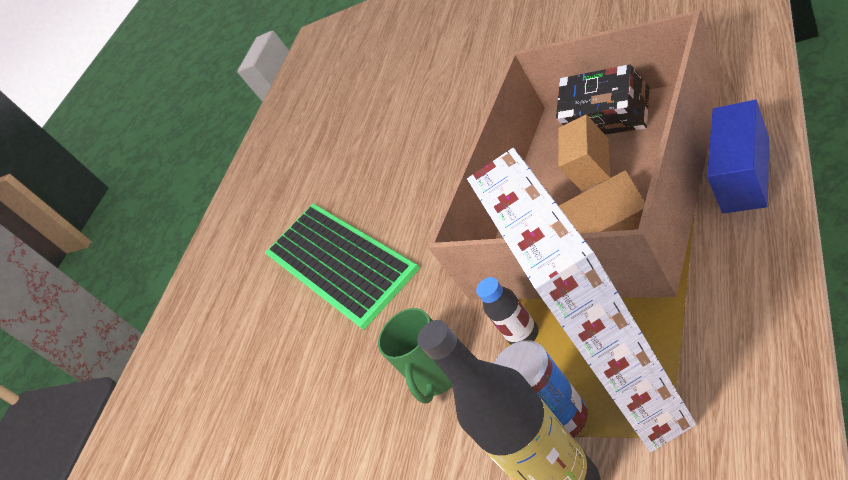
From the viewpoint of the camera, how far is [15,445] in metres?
2.012

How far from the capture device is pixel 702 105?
1.066m

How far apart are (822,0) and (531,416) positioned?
6.567 feet

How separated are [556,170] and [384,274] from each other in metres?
0.312

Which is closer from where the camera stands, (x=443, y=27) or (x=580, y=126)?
(x=580, y=126)

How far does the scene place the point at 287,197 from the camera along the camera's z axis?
1.584 meters

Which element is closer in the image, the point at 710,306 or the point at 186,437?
the point at 710,306

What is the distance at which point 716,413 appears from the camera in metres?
0.825

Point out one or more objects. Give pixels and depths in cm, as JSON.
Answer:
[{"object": "mug", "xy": [416, 361], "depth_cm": 99.1}, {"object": "box", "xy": [605, 99], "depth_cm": 113.2}]

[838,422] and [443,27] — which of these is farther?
[443,27]

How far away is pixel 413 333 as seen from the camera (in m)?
1.065

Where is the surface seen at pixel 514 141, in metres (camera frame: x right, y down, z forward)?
(0.143, -0.155, 1.237)

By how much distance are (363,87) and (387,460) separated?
3.110 ft

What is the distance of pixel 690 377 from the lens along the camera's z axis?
86.7cm

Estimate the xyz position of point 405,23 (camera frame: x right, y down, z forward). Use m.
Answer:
(-0.043, -0.503, 1.824)

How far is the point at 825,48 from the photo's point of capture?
2.099 metres

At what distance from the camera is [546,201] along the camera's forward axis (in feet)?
2.349

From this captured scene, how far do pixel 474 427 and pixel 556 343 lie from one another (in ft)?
0.977
